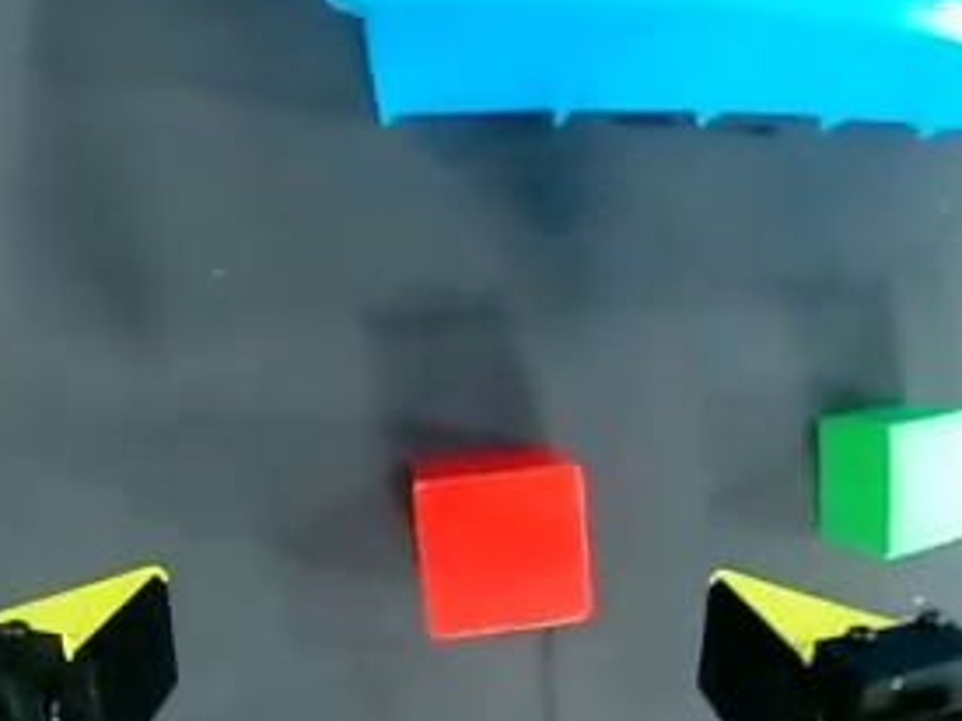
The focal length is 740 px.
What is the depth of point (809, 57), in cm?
11.4
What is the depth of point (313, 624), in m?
0.14
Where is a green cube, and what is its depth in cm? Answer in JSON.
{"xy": [904, 470], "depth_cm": 12.6}
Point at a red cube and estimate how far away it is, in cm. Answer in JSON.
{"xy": [498, 523], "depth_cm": 12.3}
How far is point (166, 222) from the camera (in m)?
0.15
